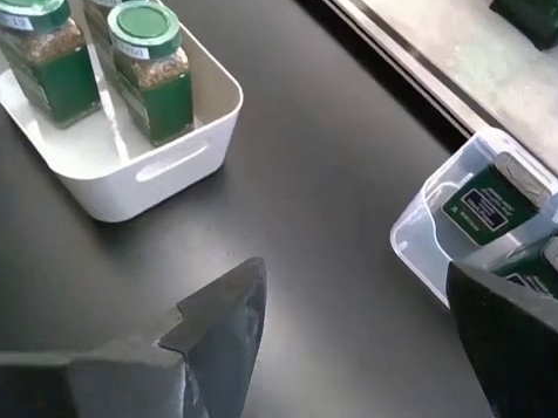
Which half of the frame is the worse place to drop a tool that must not touch the glossy round green lid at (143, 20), left or right? -> left
Would at least one of these be false in the camera view: 'the glossy round green lid is left of the gripper', 'the gripper is right of the glossy round green lid'? -> no
To push the white bin at (122, 173) off the farther of the photo's left and right edges, which side of it do I poke, left or right? -> left
